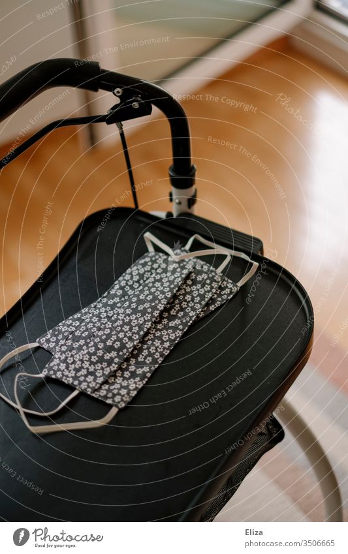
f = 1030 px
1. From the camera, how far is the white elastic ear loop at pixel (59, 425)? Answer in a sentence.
That's 40.0 inches.
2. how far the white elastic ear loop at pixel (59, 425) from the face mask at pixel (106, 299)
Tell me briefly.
Just about 6.6 inches.
